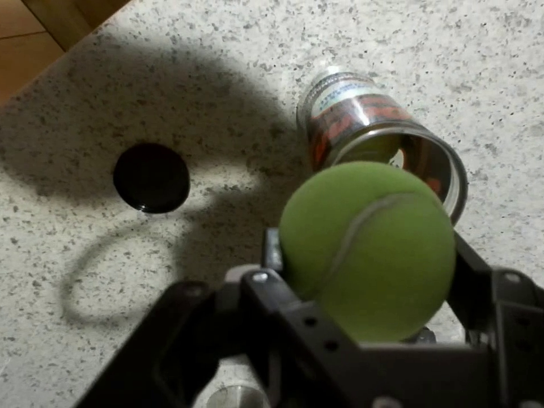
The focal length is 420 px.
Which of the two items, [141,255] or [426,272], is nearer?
[426,272]

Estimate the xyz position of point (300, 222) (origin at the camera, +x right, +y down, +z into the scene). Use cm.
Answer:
(1.0, 0.6, 14.4)

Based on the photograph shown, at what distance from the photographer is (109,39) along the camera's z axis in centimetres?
38.6

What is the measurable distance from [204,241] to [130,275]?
10.2cm

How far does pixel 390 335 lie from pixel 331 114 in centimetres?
16.2

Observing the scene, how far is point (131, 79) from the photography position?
1.313 ft

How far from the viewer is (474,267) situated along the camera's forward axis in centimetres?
13.0

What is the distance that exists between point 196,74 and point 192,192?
0.407 ft

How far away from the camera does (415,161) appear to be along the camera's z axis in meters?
0.267

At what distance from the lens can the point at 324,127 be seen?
0.261 m

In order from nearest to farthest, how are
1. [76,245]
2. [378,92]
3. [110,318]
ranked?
[378,92]
[76,245]
[110,318]

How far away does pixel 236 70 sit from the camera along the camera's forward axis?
0.397m

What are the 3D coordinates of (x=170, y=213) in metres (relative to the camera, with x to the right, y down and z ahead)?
(-0.111, 0.011, 0.462)

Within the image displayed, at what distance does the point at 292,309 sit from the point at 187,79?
1.129 ft

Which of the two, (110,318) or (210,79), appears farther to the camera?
(110,318)

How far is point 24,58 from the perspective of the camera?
969 mm

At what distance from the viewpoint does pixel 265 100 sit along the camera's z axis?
0.410 metres

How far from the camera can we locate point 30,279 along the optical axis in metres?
0.496

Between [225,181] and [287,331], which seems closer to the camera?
[287,331]

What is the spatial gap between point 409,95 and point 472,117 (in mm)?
71

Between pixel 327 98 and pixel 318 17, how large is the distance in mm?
121

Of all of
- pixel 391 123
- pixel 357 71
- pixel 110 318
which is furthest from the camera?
pixel 110 318

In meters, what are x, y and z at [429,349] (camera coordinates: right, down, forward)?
(0.036, 0.034, 0.095)
